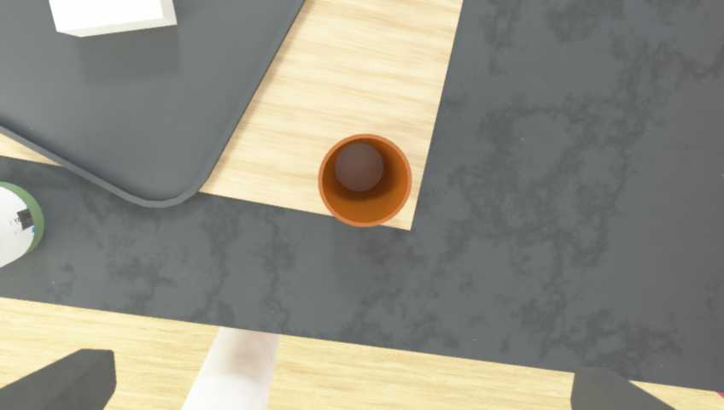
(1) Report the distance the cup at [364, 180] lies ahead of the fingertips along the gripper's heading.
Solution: Around 326 mm forward.
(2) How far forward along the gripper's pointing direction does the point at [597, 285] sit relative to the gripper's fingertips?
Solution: About 340 mm, forward only.
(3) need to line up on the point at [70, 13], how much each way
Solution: Roughly 203 mm to the left and 108 mm up.
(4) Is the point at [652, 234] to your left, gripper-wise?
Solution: No
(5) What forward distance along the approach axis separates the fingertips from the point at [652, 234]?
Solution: Close to 344 mm.
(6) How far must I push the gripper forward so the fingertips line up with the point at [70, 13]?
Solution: 285 mm.
